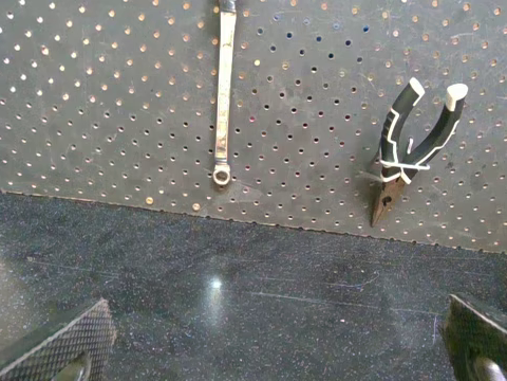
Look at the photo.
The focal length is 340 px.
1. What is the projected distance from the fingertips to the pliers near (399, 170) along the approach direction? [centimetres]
22.7 centimetres.
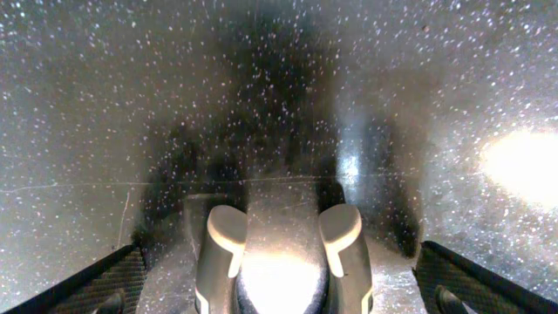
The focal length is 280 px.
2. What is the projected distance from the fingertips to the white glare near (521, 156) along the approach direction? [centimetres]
1.4 centimetres.
